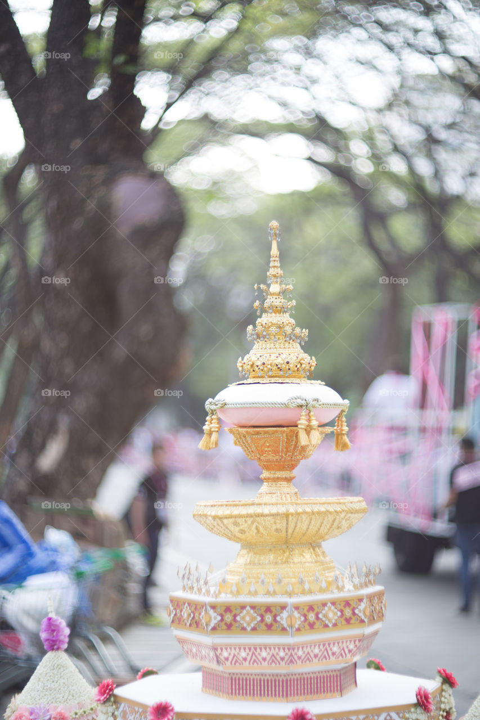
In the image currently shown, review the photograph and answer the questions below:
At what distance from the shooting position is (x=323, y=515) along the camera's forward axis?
6.55 meters

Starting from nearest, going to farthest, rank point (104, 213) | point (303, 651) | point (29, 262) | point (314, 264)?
1. point (303, 651)
2. point (104, 213)
3. point (29, 262)
4. point (314, 264)

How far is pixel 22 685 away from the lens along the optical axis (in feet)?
33.9

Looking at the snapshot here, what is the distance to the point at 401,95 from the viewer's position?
57.5ft

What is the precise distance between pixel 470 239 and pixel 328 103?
3.83 m

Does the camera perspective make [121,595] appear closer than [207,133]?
Yes

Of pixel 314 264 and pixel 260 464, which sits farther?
pixel 314 264

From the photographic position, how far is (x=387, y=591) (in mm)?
19016

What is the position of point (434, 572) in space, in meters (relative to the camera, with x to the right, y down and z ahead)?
(2.45, 2.68, 21.61)

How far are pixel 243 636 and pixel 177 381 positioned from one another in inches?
419

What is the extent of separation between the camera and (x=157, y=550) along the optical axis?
16.7 metres

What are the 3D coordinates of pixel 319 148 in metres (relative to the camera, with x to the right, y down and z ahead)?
(0.89, -2.38, 19.30)

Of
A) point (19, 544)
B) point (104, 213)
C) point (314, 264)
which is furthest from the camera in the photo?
point (314, 264)

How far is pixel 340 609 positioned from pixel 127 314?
935 cm

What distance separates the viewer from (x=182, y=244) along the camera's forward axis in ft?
77.5

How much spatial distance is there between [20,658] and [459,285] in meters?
18.2

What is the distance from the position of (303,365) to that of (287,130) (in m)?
11.1

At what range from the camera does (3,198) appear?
682 inches

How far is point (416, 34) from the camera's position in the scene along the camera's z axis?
52.9 ft

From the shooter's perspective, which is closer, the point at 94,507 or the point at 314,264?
the point at 94,507

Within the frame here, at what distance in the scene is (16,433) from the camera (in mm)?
16219

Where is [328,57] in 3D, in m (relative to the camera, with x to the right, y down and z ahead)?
(0.85, -2.91, 16.47)

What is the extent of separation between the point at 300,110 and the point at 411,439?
14.9 feet
